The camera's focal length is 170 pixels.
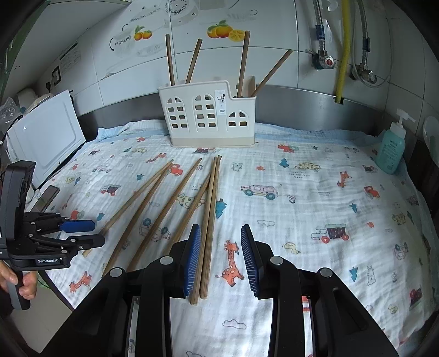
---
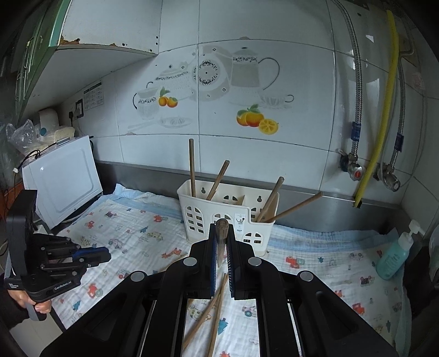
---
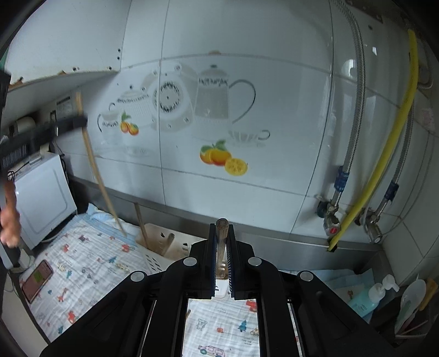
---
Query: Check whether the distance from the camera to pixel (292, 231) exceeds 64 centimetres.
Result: nope
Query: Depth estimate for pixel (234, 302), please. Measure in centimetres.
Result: 32.2 centimetres
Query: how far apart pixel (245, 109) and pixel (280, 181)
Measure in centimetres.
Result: 15.5 centimetres
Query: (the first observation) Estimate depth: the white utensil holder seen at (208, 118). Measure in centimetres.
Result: 31.2 centimetres
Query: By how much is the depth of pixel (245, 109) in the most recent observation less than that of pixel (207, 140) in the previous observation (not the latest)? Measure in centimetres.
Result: 15.3 centimetres
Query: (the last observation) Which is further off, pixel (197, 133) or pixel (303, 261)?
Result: pixel (303, 261)
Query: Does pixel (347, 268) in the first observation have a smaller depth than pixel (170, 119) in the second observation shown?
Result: yep
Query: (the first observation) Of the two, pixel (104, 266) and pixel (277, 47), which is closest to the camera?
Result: pixel (104, 266)
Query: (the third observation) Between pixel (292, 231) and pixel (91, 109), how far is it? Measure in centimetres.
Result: 65.3 centimetres
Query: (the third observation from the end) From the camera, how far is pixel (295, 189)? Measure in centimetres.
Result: 24.2 centimetres
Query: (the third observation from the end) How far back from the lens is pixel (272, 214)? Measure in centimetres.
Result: 21.4 centimetres
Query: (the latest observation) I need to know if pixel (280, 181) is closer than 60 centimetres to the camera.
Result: yep
